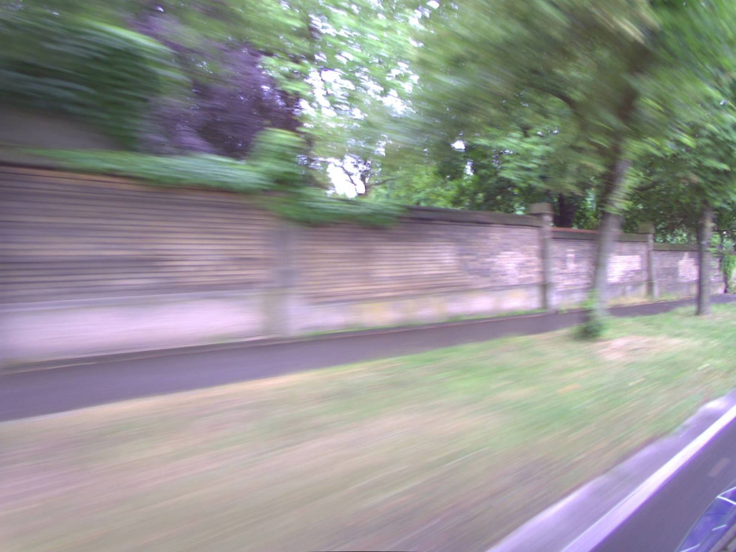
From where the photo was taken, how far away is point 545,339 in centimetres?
816

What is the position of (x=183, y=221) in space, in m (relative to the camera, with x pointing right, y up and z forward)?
(-2.72, 0.77, 6.70)

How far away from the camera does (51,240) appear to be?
18.5 feet

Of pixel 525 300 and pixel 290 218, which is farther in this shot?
pixel 525 300

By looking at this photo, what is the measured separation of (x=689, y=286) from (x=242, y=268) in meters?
23.6

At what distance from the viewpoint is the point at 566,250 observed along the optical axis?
14.4 m

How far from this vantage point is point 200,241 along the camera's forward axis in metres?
6.89

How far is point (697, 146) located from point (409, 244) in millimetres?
9347

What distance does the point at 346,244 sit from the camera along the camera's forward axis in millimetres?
8708

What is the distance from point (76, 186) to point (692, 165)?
1409 centimetres

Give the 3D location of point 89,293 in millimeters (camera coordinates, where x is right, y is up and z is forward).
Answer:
(-3651, -226, 5964)

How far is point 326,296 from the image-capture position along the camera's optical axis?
8463 millimetres

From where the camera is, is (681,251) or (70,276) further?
(681,251)

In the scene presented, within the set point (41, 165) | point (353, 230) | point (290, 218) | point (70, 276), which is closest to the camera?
point (41, 165)

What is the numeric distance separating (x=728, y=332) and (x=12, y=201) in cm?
1206

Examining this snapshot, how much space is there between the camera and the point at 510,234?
12331 millimetres

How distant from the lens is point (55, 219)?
568 centimetres

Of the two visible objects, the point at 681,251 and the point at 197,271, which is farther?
the point at 681,251

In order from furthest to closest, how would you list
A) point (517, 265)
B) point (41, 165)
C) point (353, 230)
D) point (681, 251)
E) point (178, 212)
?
point (681, 251) → point (517, 265) → point (353, 230) → point (178, 212) → point (41, 165)

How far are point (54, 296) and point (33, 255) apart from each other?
0.54 meters

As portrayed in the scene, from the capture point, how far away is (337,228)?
8513 millimetres

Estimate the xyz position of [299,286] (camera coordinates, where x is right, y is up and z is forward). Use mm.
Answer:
(-1215, -183, 8083)

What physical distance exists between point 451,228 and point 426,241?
941 millimetres
